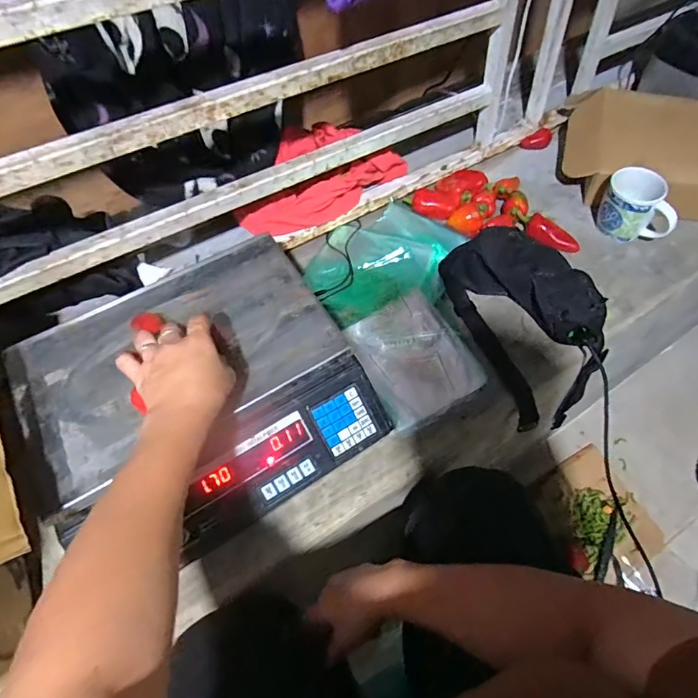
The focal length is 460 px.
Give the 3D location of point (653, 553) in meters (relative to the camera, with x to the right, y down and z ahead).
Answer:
(0.597, 0.398, 0.842)

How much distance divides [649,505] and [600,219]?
0.60 meters

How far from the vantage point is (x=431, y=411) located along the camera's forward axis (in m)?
0.57

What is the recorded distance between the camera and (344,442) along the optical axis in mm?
545

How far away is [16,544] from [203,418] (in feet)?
0.54

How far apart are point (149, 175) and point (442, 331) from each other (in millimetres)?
447

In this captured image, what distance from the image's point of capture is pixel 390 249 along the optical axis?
735 mm

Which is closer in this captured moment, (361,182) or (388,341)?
(388,341)

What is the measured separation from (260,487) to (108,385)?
19.5 centimetres

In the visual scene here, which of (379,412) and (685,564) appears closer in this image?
(379,412)

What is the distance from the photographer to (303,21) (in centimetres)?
76.2

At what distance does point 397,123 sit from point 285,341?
390 mm

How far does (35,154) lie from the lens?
1.636 ft

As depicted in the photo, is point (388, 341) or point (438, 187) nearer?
point (388, 341)

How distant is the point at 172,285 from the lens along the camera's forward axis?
59.5 cm

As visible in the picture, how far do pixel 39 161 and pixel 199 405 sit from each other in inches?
12.36

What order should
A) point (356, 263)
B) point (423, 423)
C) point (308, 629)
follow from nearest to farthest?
1. point (308, 629)
2. point (423, 423)
3. point (356, 263)

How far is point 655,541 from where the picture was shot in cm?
84.7

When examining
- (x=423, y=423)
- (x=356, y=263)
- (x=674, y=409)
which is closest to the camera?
(x=423, y=423)

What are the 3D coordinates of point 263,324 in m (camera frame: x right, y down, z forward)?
(-0.095, -0.030, 0.549)

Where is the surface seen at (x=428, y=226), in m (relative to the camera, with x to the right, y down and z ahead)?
(0.132, -0.199, 0.723)

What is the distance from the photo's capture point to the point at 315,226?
0.74 meters

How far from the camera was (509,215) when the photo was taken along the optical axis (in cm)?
71.8
